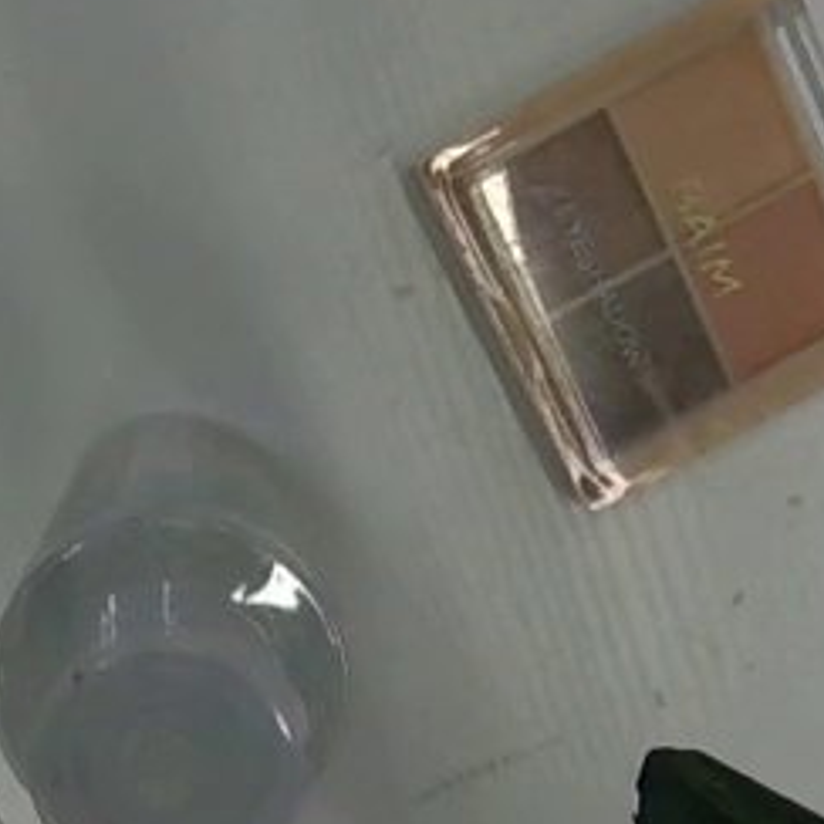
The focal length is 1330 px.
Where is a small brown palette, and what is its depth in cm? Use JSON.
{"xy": [670, 231], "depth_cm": 22.3}
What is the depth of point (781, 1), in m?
0.22
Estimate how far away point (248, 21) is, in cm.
21.6
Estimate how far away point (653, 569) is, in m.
0.24
